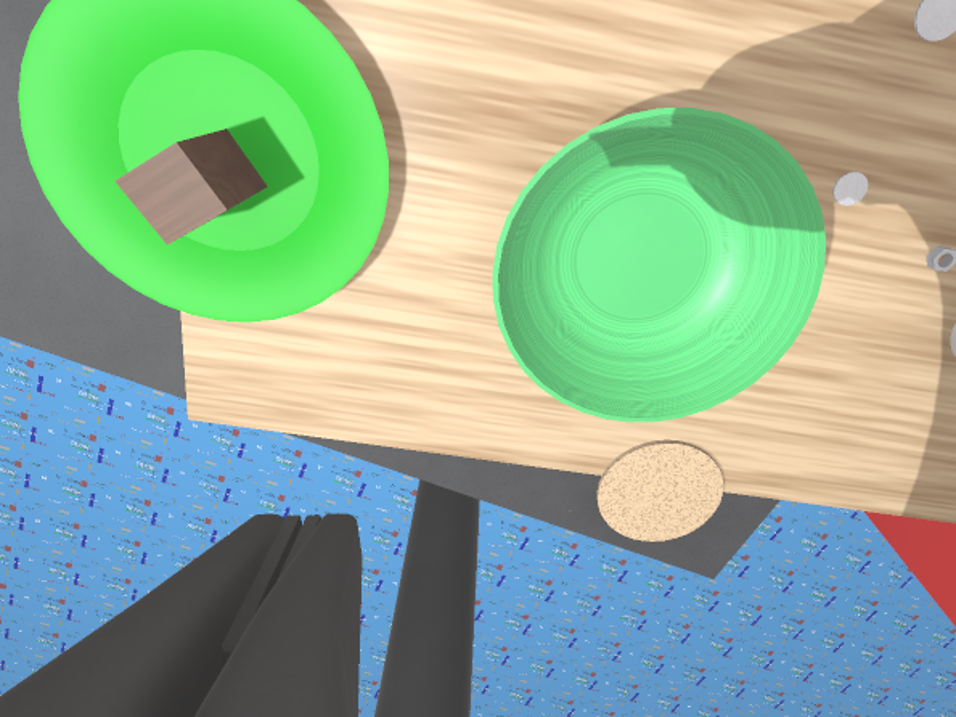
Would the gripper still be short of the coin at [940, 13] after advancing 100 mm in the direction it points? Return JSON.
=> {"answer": true}
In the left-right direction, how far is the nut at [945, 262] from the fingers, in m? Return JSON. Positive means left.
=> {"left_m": -0.288}
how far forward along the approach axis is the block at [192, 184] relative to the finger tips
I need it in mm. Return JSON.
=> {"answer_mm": 190}
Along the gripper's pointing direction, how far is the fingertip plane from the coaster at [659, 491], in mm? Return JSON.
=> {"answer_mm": 250}
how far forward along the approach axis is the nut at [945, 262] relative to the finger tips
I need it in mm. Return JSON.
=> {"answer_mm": 249}
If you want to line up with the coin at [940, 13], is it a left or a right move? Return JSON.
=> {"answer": "right"}
